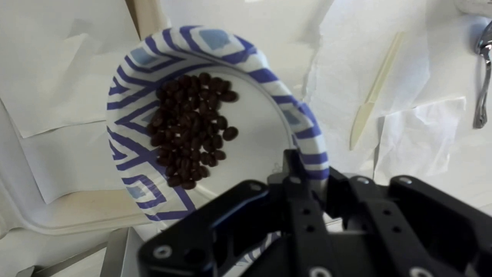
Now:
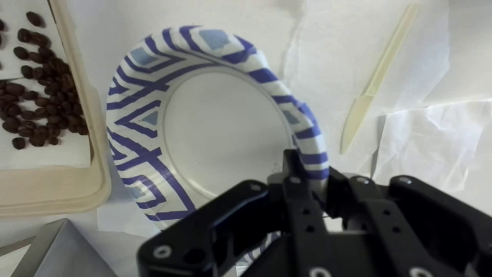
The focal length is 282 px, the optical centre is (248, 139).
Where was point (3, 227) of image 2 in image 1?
[76, 238]
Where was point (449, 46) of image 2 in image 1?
[429, 60]
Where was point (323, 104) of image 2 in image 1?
[335, 112]
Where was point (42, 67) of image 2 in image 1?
hidden
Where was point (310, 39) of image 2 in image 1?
[325, 63]
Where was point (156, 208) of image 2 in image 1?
moved
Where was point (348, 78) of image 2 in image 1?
[354, 90]
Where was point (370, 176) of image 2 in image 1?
[373, 167]
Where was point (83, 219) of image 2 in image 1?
[142, 224]
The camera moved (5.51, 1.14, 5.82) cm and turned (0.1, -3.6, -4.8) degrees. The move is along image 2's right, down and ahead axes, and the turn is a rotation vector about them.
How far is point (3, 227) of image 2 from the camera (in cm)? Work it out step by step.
In image 1: (76, 238)
Lens distortion: small
With the camera's turn undone = (76, 238) rotated by (-0.1, 3.6, 4.8) degrees = (92, 221)
Disparity in x = 92 - 3 = 89 px
Pixels from centre = 92 - 248 = -156 px
Depth = (focal length · move right - pixels from centre · move ahead) / disparity = (282 · 5.51 - (-156) · 5.82) / 89 = (1553.82 - (-907.92)) / 89 = 2461.74 / 89 = 27.7 cm
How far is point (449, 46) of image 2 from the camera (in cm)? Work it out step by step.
In image 1: (429, 60)
Lens distortion: small
With the camera's turn undone = (429, 60) rotated by (-0.1, 3.6, 4.8) degrees = (461, 74)
Disparity in y = 74 - 46 = 28 px
Pixels from centre = 74 - 139 = -65 px
Depth = (focal length · move down - pixels from centre · move ahead) / disparity = (282 · 1.14 - (-65) · 5.82) / 28 = (321.48 - (-378.3)) / 28 = 699.78 / 28 = 25.0 cm
